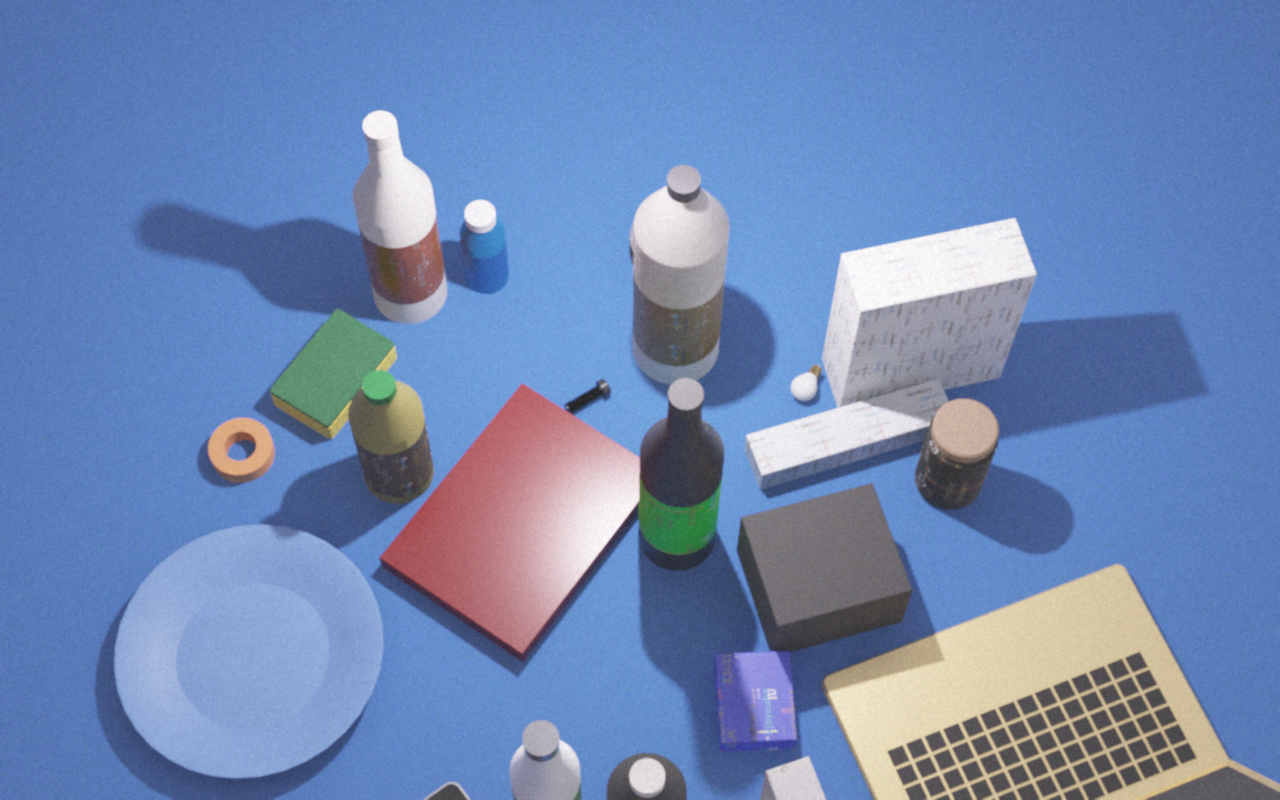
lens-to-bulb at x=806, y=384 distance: 6.6 feet.
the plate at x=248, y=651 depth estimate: 6.3 feet.
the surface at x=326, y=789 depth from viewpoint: 6.1 feet.
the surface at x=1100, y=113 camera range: 7.2 feet.
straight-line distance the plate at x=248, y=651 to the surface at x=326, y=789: 0.5 feet.
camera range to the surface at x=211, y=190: 7.1 feet.
